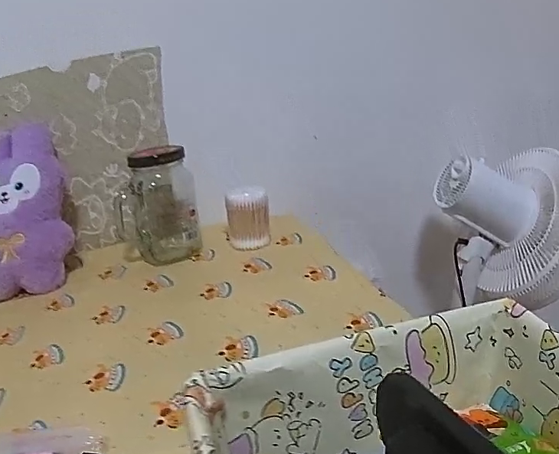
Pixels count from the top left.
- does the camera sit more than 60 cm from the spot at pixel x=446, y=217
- Yes
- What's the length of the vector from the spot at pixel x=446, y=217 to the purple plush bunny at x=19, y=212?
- About 74.5 cm
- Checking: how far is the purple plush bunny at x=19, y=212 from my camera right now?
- About 52.3 cm
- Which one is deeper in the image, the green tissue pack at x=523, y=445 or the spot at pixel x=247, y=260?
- The spot at pixel x=247, y=260
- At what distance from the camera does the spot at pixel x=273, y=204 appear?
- About 75.9 cm
